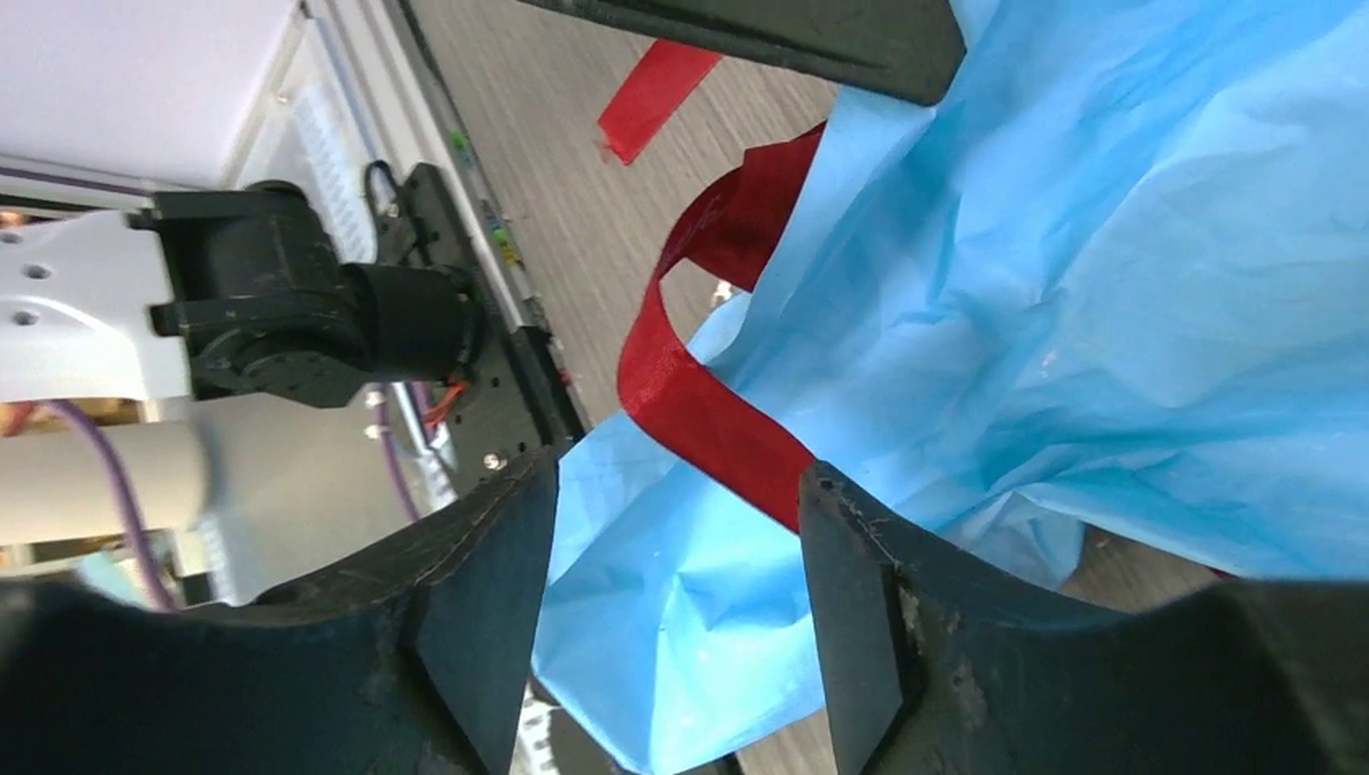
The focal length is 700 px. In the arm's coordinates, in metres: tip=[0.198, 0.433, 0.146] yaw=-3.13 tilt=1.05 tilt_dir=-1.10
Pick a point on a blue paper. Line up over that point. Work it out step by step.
Blue paper: pixel (1048, 331)
Where the gripper would land: (717, 463)
Error right in the picture ≈ 0.058 m
Error up in the picture ≈ 0.032 m
Picture right, in the arm's axes = (cos(yaw), sin(yaw)) = (cos(-3.13), sin(-3.13)) = (-1.000, -0.012)
Picture up, in the arm's axes = (-sin(yaw), cos(yaw)) = (0.012, -1.000)
Move = error right * picture right + error up * picture up = 0.058 * (-1.000, -0.012) + 0.032 * (0.012, -1.000) = (-0.058, -0.033) m
New position = tip + move = (0.198, 0.433) + (-0.058, -0.033) = (0.140, 0.400) m
Length of the move = sqrt((-0.058)^2 + (-0.033)^2) = 0.067 m
Lined up already (within 0.02 m)? 0.067 >= 0.02, so no
